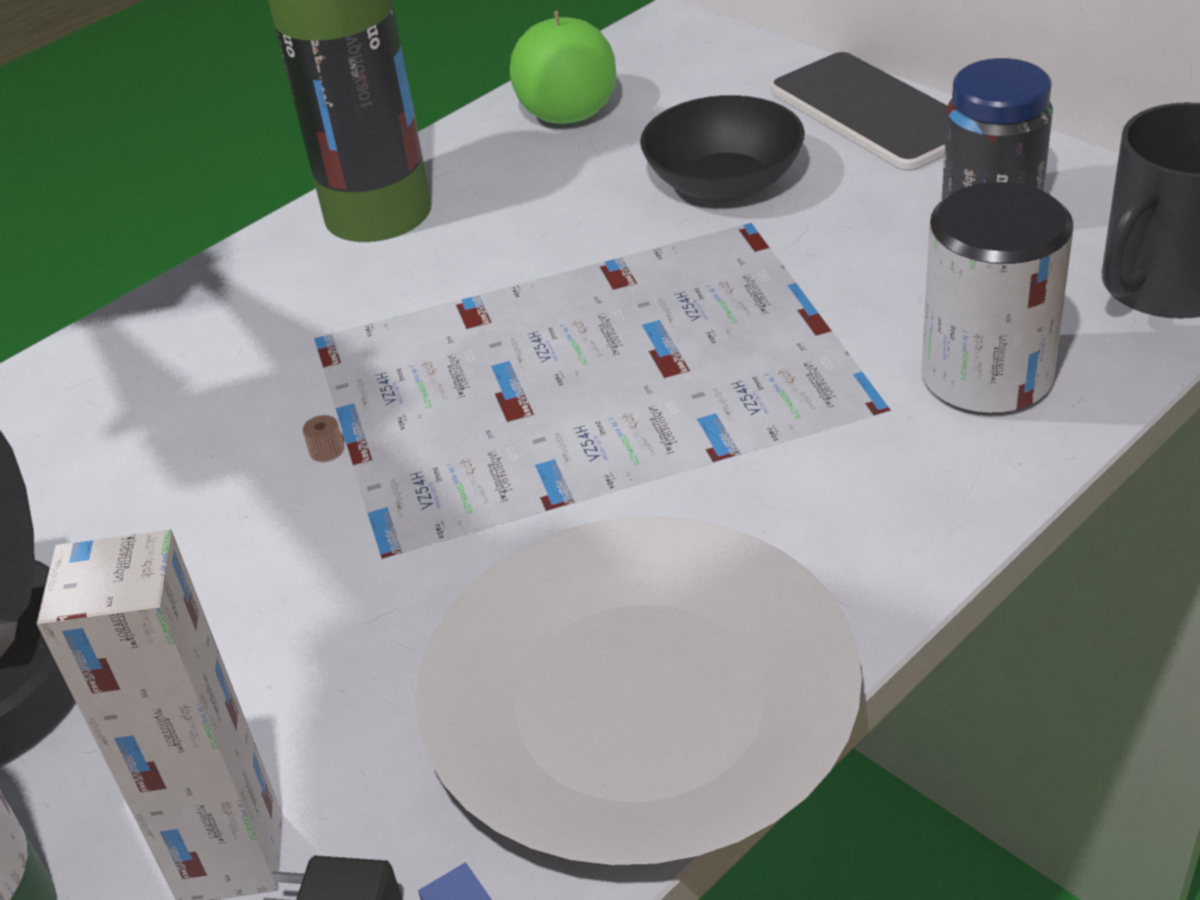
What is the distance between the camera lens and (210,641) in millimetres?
622

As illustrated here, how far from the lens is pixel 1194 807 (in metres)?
1.358

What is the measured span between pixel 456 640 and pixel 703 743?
131 mm

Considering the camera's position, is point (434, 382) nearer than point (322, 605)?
No

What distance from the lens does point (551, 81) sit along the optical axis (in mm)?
1101

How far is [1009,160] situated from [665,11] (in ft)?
1.363

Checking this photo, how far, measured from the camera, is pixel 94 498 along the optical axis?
885 millimetres

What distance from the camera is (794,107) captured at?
1.136m

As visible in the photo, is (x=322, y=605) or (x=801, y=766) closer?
(x=801, y=766)

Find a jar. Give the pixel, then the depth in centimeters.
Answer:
(997, 125), 94.2 centimeters

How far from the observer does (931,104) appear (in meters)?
1.105

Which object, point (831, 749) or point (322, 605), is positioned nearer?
point (831, 749)

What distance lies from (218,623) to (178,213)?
203.3cm

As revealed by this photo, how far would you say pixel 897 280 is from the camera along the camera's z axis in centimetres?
96.8

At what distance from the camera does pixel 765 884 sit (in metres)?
1.608

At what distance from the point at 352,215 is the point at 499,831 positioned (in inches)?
20.12

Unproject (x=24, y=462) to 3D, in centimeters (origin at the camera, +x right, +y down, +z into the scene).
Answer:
(-34.0, 0.7, 91.5)

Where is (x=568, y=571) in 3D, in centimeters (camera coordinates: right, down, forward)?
(-1.6, 6.2, 78.8)

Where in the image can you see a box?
[163, 712]
